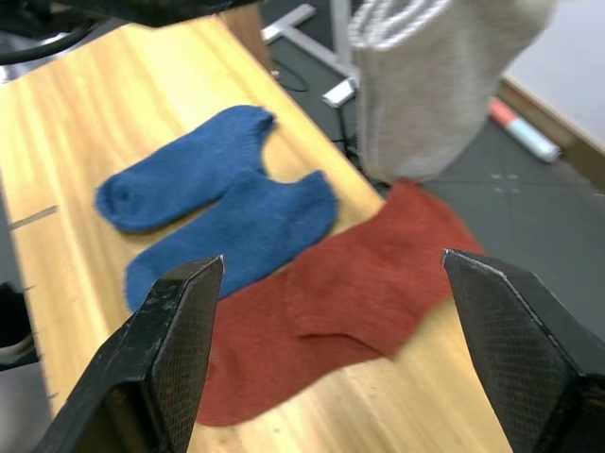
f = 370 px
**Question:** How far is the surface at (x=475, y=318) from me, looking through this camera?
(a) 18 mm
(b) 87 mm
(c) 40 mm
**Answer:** (b)

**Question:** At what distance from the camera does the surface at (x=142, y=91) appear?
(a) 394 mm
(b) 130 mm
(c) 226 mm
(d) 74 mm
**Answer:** (a)

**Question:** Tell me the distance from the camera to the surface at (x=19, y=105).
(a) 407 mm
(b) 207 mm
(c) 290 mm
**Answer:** (a)

